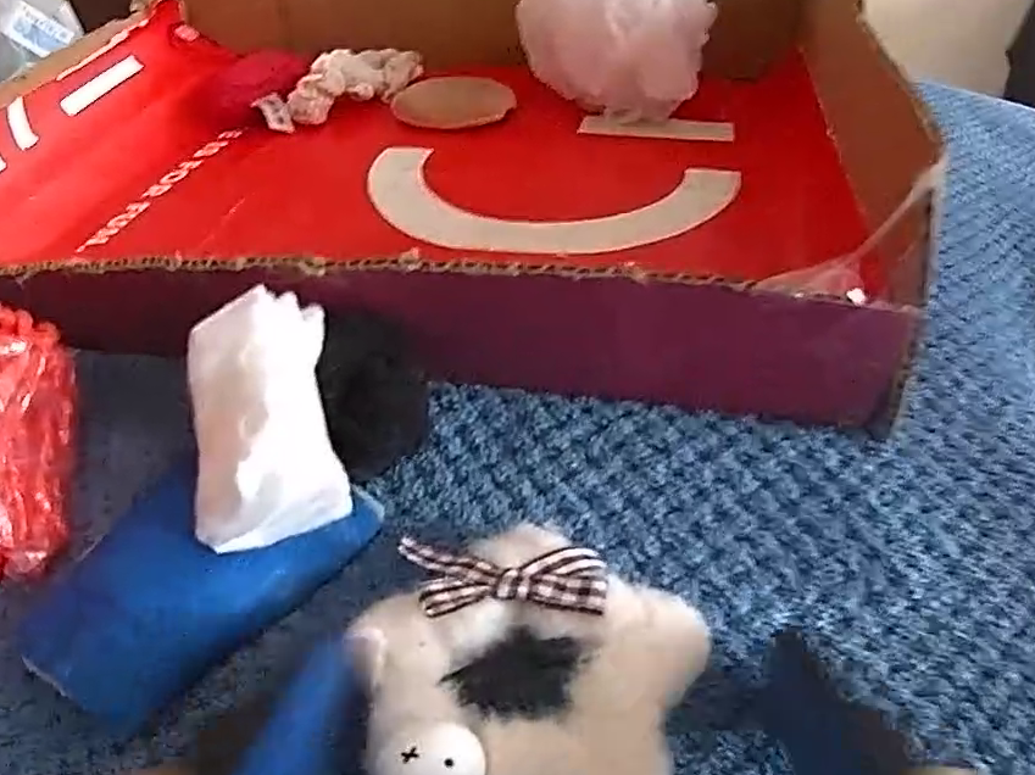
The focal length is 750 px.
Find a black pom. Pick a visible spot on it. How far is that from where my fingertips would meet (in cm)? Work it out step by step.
Where the fingertips would meet: at (557, 651), depth ≈ 12.9 cm
Black pom: at (371, 391), depth ≈ 14.9 cm
Forward = object depth - fingertip depth = 14.9 - 12.9 = 2.0 cm
Right of the fingertips ≈ -3.8 cm
Down from the fingertips ≈ -4.7 cm
Distance = √(forward² + right² + down²) = √(2.0² + (-3.8)² + (-4.7)²) = 6.4 cm
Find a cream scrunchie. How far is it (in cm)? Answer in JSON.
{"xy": [352, 76], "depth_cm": 30.6}
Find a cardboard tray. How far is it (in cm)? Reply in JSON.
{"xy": [428, 319], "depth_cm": 15.4}
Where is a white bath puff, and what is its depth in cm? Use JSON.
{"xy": [621, 12], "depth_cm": 25.5}
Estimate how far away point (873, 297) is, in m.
0.127
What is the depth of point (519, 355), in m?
0.161
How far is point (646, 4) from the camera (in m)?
0.251
